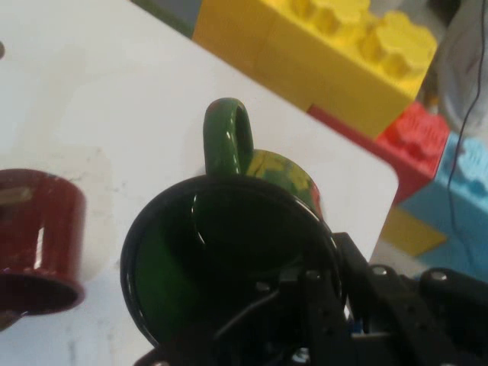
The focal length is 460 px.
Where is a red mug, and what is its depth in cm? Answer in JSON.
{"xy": [41, 205], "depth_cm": 34.3}
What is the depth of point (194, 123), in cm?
55.2
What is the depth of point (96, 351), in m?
0.41
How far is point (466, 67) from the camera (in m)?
1.01
